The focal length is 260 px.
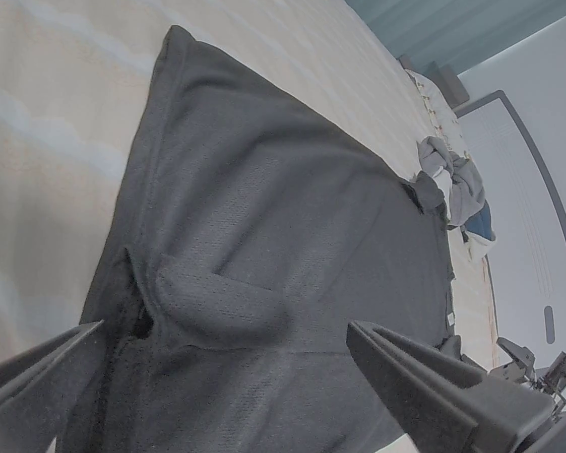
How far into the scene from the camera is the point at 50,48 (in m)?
0.087

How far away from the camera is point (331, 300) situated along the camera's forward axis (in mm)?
191

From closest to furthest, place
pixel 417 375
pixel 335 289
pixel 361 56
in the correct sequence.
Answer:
1. pixel 417 375
2. pixel 335 289
3. pixel 361 56

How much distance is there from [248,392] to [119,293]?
8.2cm

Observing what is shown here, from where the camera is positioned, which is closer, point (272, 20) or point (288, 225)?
point (288, 225)

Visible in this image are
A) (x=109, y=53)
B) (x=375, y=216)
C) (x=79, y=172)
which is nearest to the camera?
(x=79, y=172)

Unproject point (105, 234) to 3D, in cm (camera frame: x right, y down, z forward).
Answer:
(-7.8, 0.5, 9.9)

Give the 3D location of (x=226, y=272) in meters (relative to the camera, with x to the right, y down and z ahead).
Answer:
(-0.029, 0.024, 0.134)

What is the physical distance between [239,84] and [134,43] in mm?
82

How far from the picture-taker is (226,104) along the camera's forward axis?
0.164 metres

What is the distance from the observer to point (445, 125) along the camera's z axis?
3.602ft

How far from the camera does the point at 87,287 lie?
8.9 cm

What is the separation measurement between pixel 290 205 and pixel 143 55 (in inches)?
5.66

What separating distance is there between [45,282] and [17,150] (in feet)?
0.200

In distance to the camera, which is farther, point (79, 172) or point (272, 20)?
point (272, 20)

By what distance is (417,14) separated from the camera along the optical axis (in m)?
1.190

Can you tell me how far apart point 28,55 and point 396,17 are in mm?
1775

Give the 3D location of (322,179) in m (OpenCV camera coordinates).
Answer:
(0.033, -0.038, 0.217)

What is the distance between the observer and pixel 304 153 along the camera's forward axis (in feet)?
0.685

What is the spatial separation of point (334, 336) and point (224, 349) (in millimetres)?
91

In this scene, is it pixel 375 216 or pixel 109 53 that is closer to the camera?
pixel 109 53

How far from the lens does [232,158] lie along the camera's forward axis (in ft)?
0.509

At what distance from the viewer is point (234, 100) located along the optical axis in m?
0.170
